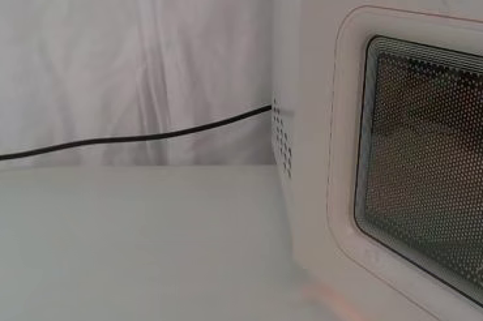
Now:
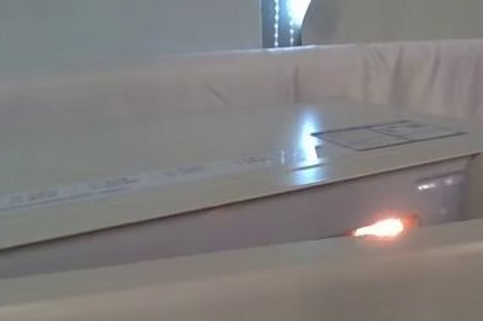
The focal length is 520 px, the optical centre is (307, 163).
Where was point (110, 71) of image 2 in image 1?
out of view
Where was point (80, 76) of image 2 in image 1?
out of view
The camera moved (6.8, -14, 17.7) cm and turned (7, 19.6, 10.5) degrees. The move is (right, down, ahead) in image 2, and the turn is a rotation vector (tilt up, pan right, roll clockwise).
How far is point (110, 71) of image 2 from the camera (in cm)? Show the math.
In image 1: out of view, so can't triangulate
Depth: about 47.7 cm
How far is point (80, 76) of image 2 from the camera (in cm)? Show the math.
In image 1: out of view, so can't triangulate
Depth: about 46.3 cm
